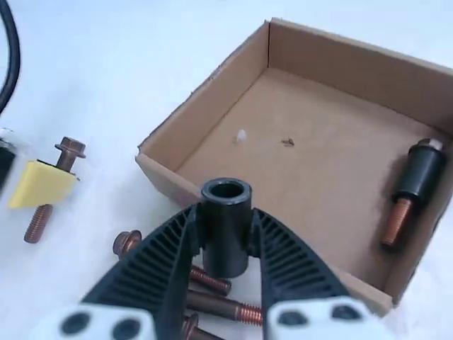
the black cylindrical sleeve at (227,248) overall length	1.6 inches
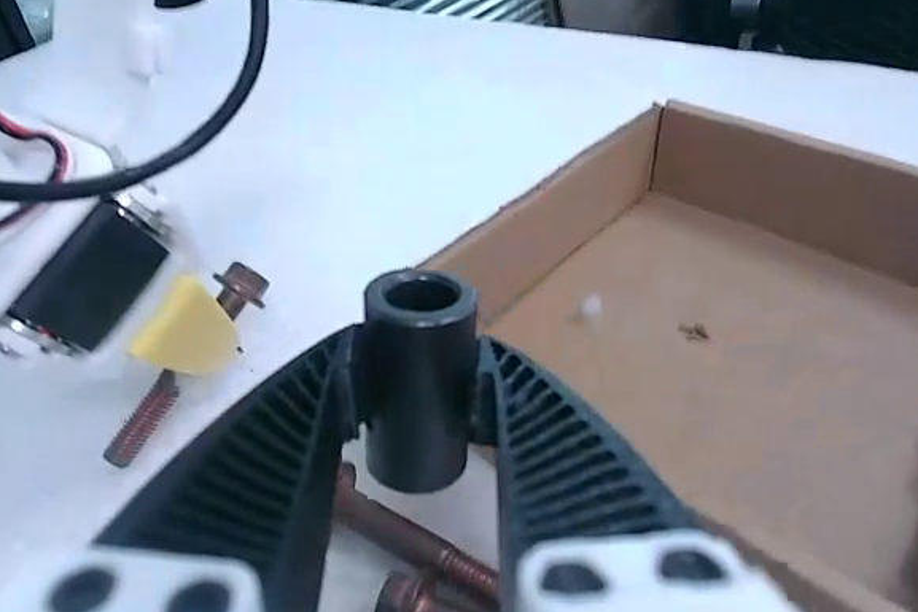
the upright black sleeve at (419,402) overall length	1.5 inches
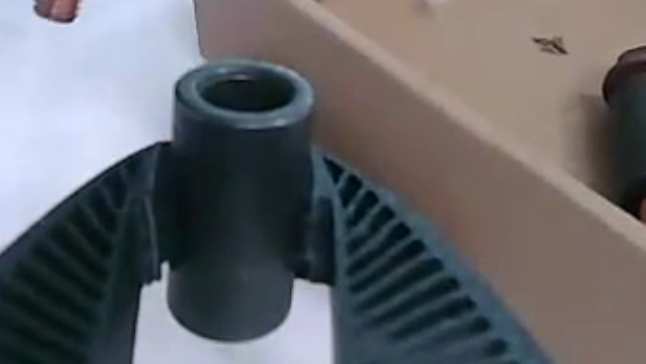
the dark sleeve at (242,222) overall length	1.6 inches
